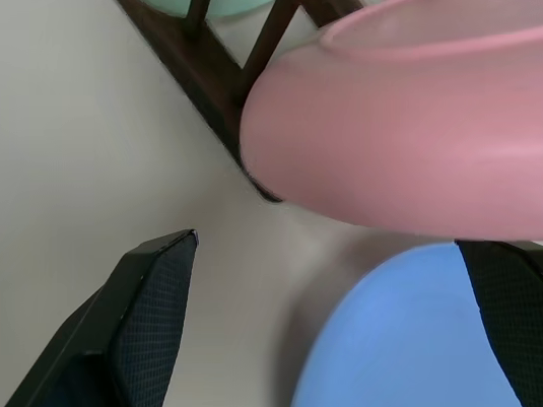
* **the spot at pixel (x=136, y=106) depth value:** 17.9 cm
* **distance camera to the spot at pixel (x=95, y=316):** 6.5 cm
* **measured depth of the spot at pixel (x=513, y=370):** 7.8 cm
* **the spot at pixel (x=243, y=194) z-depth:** 18.6 cm
